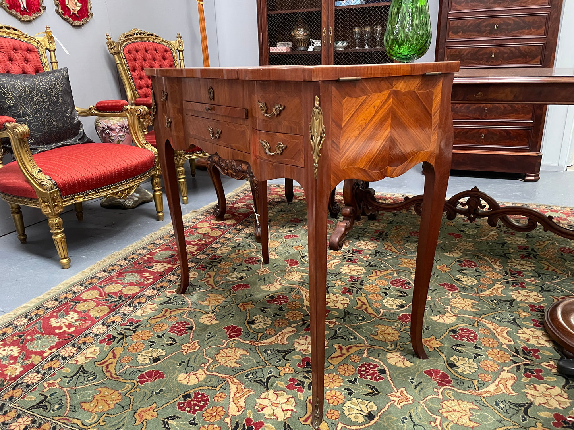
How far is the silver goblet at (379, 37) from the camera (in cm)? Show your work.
Edge pixels: (378, 24), (381, 47)
True size ≈ 23.4 cm
Size in the image = √((381 − 378)² + (47 − 24)²) = 23 px
Focal length ≈ 410 px
Depth = focal length × true size ÷ size in the image = 410 × 23.4 ÷ 23 = 417.1 cm
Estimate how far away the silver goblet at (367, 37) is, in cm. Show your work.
Edge pixels: (367, 26), (367, 48)
True size ≈ 23.1 cm
Size in the image = 48 − 26 = 22 px
Depth = focal length × true size ÷ size in the image = 410 × 23.1 ÷ 22 = 430.5 cm
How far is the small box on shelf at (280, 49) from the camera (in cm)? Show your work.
Edge pixels: (269, 49), (291, 49)
True size ≈ 24.0 cm
Size in the image = 291 − 269 = 22 px
Depth = focal length × true size ÷ size in the image = 410 × 24.0 ÷ 22 = 447.3 cm
